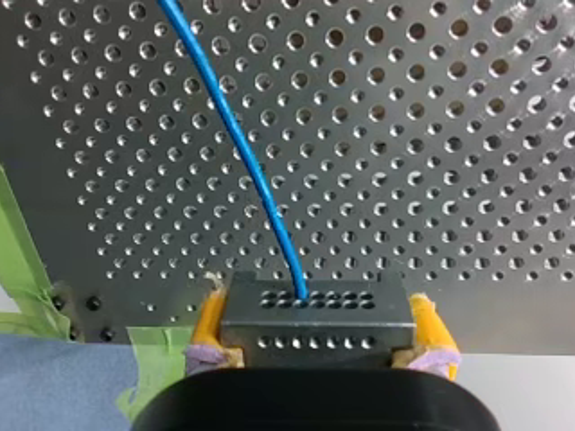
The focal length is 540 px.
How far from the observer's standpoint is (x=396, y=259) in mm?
339

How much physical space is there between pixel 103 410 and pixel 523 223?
0.418 meters

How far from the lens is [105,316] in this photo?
0.412m

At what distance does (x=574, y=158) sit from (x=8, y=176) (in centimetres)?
33.9

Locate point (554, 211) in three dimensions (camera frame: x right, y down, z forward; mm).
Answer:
(151, -3, 302)

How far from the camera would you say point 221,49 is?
0.290 meters

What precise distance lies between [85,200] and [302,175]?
0.147 meters

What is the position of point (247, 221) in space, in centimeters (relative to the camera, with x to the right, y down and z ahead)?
(-2.6, 0.4, 34.3)

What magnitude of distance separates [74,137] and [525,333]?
1.021 feet

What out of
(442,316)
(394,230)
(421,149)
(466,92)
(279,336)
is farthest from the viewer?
(442,316)

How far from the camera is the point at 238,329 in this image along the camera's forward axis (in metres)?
0.114

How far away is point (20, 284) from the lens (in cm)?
40.9

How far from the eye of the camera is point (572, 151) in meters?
0.283

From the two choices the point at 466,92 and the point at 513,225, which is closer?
the point at 466,92

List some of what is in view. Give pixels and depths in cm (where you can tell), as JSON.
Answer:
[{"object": "grey connector", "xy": [315, 322], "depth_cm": 11.3}, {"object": "blue cable", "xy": [247, 153]}]

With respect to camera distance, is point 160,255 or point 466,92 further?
point 160,255

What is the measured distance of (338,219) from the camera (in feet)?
1.084

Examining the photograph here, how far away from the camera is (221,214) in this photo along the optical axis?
1.131 ft
